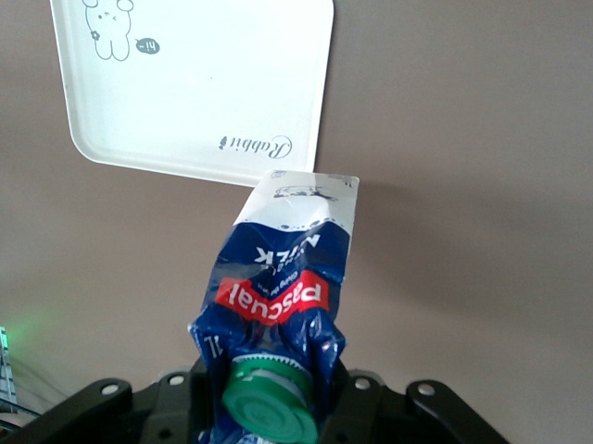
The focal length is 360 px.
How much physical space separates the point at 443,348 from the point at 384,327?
0.273 ft

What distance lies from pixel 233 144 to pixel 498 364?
450 mm

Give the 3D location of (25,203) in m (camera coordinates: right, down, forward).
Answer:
(-0.394, -0.028, 0.511)

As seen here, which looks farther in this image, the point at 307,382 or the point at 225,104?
the point at 225,104

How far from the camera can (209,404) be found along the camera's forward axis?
0.400 feet

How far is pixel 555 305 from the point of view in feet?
1.42

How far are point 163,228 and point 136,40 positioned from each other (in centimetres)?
22.9

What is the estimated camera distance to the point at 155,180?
1.513 feet

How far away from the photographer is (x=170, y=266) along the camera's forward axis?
20.02 inches

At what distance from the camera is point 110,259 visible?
1.714 ft

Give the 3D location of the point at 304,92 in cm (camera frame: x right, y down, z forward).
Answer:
(0.6, -14.2, 38.7)

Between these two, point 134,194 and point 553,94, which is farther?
point 134,194

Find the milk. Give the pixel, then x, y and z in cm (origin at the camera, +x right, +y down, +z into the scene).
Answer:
[283,296], at (-0.6, 2.9, 14.4)

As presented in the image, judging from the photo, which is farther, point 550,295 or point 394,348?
point 394,348

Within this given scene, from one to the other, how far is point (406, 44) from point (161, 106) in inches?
11.03

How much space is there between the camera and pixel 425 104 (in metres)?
0.37

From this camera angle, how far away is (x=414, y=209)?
0.42 metres

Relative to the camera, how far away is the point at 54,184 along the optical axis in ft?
1.61
